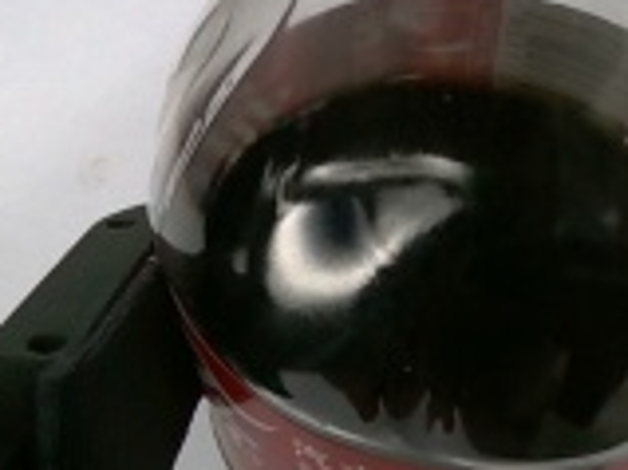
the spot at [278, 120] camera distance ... 0.075 meters.
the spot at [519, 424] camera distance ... 0.071 meters.
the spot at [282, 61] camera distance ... 0.076 meters.
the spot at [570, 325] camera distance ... 0.069 meters.
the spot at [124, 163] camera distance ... 0.258 meters.
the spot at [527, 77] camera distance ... 0.068 meters.
